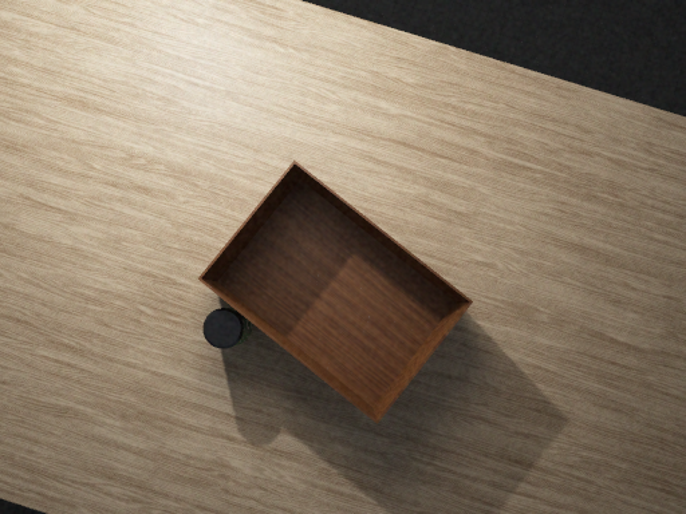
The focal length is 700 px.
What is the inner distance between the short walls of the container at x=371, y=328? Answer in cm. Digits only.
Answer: 35.6
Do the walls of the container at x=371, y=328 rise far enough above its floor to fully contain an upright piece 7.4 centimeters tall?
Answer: yes
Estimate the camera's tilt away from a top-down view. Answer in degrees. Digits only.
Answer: 4
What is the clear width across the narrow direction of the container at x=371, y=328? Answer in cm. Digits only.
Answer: 23.7
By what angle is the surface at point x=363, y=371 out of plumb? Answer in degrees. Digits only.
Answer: 90
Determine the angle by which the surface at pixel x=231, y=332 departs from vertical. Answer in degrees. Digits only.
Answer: 89
